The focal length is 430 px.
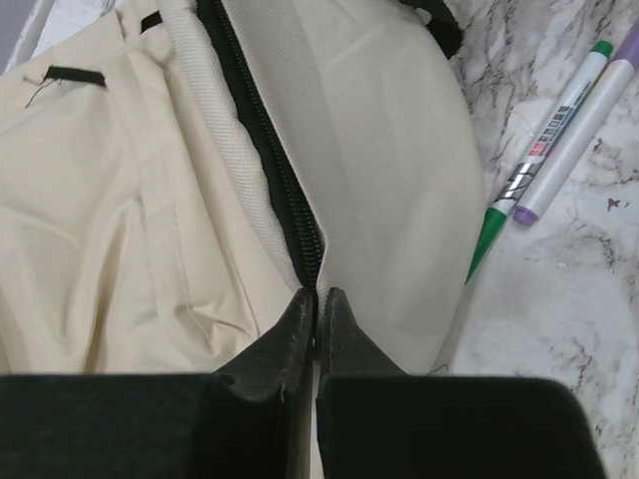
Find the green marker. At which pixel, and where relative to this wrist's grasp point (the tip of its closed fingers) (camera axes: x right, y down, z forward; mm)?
(540,151), offset (112, -66, 66)

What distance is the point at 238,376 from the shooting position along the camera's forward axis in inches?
3.03

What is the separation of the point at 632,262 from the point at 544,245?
0.131 feet

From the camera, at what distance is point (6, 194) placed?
317mm

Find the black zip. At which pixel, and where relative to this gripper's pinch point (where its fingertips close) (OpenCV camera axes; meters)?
[262, 151], offset (-0.020, -0.050, -0.003)

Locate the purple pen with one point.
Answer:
[585,110]

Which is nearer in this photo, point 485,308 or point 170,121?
point 485,308

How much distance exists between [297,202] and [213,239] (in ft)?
0.39

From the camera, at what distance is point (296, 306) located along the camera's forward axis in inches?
4.83

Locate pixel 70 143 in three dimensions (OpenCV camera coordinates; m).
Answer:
(-0.169, -0.065, 0.302)

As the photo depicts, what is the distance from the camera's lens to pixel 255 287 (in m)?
0.24

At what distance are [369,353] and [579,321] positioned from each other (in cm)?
16.6

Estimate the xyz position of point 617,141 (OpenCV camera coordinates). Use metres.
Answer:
(0.150, -0.050, 0.208)

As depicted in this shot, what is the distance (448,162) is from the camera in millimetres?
204

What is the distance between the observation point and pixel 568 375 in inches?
8.02

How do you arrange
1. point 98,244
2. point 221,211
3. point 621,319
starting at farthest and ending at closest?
1. point 98,244
2. point 221,211
3. point 621,319

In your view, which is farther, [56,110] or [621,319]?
[56,110]

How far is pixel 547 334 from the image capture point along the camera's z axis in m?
0.21

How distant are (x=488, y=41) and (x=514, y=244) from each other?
11.9cm

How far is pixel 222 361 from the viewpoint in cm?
24.2
